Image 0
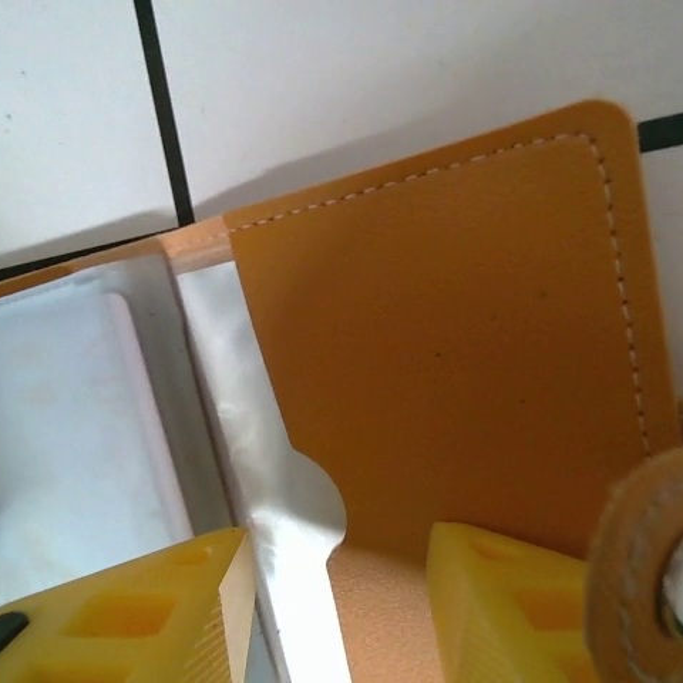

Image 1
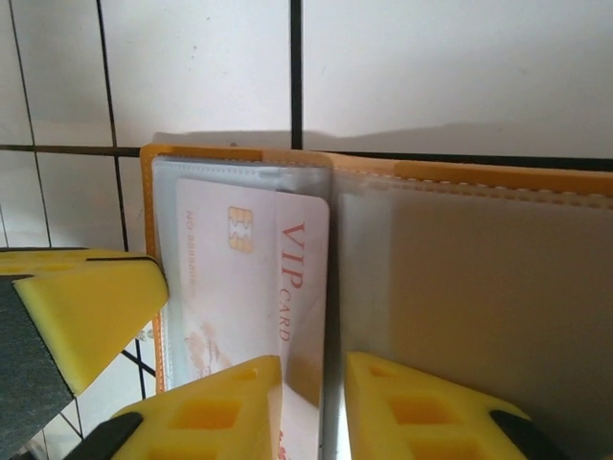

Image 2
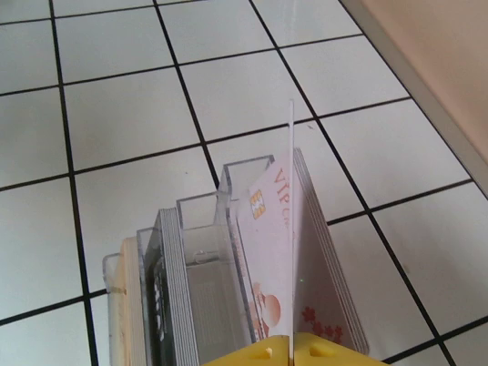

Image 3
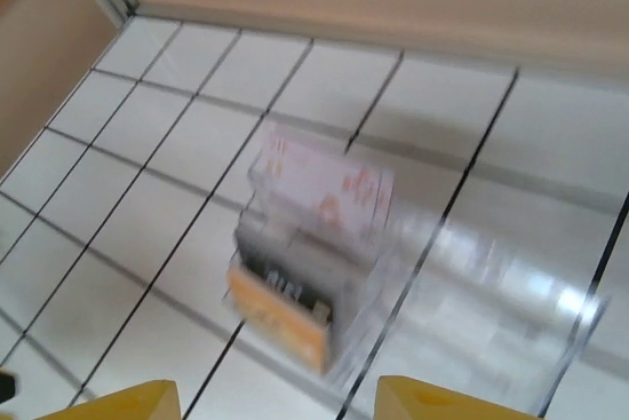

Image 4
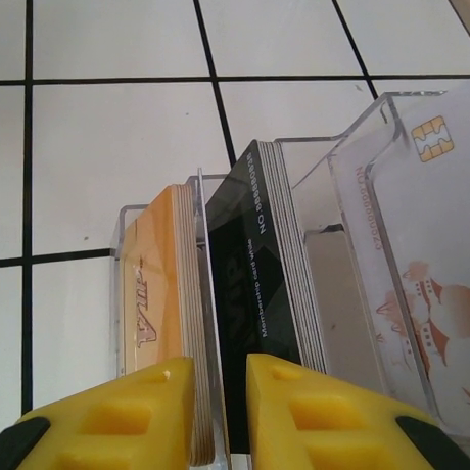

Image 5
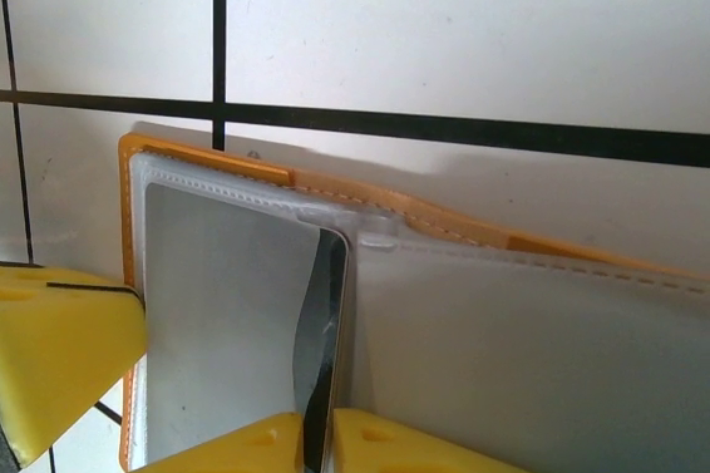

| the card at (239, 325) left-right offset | left 0.017 meters |
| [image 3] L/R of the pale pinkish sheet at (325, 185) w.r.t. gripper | right |
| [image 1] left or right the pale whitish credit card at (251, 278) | left |
